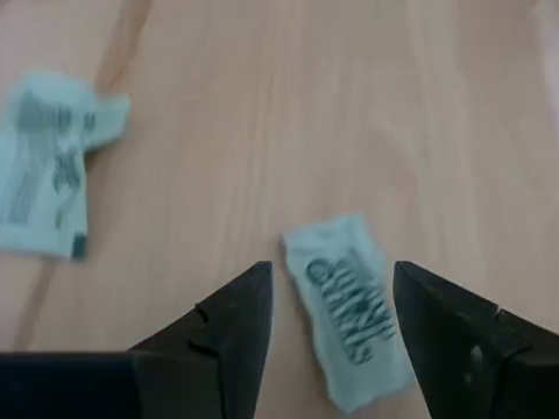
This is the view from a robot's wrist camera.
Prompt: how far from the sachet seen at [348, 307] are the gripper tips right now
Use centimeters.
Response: 1.4 centimeters

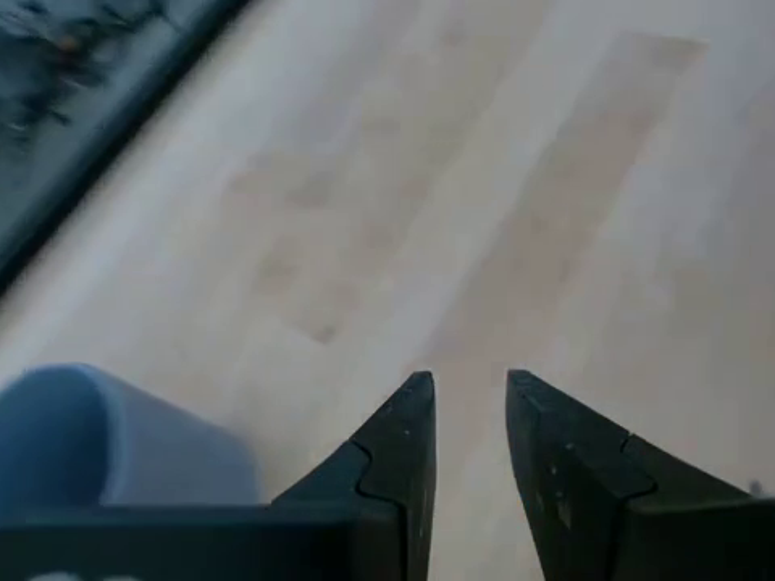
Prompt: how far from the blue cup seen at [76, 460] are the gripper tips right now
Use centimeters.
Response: 21.1 centimeters

